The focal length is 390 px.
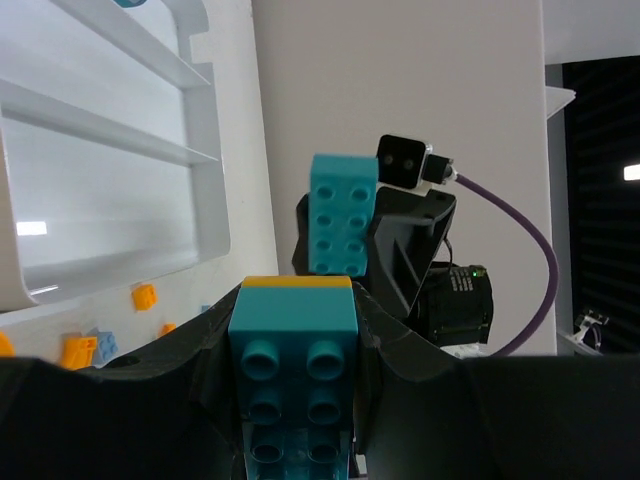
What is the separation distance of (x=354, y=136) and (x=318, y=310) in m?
0.714

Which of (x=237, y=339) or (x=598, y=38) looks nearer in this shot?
(x=237, y=339)

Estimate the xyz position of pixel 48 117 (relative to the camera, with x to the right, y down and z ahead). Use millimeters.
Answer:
(-155, -72, 219)

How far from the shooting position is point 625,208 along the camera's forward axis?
2.818 meters

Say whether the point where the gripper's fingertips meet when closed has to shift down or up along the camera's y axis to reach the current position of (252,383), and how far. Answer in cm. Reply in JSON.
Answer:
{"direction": "down", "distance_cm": 2.0}

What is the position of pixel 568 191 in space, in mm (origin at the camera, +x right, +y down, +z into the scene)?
(2150, -472, 3380)

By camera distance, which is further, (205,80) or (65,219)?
(205,80)

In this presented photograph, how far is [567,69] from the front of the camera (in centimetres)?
332.3

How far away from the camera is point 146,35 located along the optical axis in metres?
0.295

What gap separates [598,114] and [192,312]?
3.624 metres

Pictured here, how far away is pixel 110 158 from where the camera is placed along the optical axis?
0.934 ft

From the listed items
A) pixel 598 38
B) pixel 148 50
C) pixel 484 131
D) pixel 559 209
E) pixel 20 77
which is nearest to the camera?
pixel 20 77

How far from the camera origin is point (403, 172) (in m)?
0.328

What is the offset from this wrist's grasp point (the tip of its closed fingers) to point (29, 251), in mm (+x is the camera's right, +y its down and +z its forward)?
(-153, -13, 61)

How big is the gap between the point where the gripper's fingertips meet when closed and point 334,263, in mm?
66

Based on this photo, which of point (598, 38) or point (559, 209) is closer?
point (598, 38)

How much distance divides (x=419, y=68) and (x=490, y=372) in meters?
0.814

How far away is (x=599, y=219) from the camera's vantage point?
309.0 cm

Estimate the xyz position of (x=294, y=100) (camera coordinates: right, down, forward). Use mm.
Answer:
(-55, -290, 780)

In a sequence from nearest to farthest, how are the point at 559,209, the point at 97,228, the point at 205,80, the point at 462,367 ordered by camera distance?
the point at 462,367 < the point at 97,228 < the point at 205,80 < the point at 559,209

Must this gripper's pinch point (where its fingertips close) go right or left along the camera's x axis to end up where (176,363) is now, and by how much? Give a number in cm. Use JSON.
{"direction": "left", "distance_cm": 2.1}

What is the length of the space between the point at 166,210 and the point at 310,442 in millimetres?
300

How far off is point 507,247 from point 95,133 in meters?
0.729

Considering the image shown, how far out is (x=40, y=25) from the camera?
0.230 m

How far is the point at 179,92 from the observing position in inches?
15.90

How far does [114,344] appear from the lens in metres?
0.265

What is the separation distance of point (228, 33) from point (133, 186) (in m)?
0.385
